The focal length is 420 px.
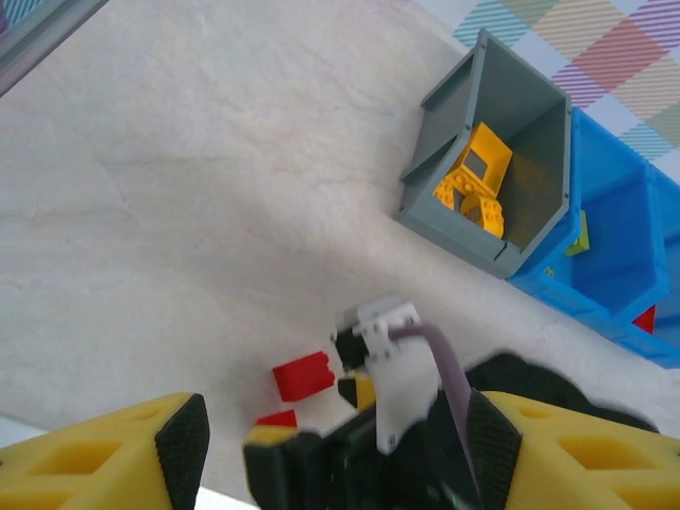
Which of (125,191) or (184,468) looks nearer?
(184,468)

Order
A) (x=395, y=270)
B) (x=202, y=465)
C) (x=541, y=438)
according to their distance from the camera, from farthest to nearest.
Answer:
1. (x=395, y=270)
2. (x=202, y=465)
3. (x=541, y=438)

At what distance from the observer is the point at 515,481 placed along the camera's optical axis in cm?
7.0

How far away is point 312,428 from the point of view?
0.368 metres

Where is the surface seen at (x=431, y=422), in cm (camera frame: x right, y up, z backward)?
(3.6, -6.1, -15.4)

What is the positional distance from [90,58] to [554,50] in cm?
64.3

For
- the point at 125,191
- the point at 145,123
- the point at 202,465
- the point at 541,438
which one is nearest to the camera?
the point at 541,438

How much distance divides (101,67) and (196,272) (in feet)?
0.716

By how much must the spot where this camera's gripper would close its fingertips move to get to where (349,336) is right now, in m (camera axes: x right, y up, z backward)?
(0.007, -0.008, -0.135)

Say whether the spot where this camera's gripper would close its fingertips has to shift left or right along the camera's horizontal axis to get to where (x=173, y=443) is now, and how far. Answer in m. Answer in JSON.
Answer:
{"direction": "left", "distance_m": 0.030}

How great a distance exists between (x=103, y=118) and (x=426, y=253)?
36.1cm

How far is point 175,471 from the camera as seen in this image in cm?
7.7

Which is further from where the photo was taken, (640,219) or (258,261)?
(640,219)

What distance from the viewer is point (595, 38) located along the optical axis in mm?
614

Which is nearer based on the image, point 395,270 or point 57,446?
point 57,446

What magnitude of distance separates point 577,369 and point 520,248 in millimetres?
203

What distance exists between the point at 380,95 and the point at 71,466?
1.802 ft

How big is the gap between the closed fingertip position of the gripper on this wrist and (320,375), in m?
0.270

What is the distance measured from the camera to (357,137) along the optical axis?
50.5cm

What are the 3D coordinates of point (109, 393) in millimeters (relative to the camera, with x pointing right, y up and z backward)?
(-168, -103, -311)

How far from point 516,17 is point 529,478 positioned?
72.6 centimetres

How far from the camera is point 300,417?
14.39 inches

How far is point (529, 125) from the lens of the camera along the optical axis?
22.39 inches

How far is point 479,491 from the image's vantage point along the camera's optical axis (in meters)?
0.087

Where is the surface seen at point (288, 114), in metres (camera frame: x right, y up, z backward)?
(-0.051, 0.161, -0.471)

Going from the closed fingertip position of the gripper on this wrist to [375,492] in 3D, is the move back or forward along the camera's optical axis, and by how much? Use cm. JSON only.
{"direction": "forward", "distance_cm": 13.2}

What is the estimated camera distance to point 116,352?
321 mm
